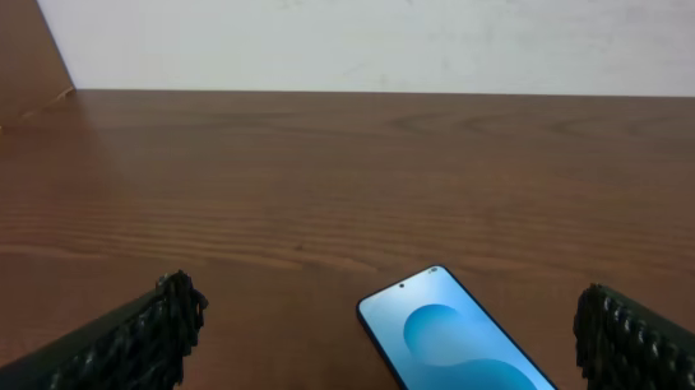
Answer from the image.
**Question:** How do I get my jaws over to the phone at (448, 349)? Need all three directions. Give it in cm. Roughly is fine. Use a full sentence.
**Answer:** To touch the phone at (448, 349), the robot must shift its gripper 4 centimeters right, 14 centimeters down and 11 centimeters forward.

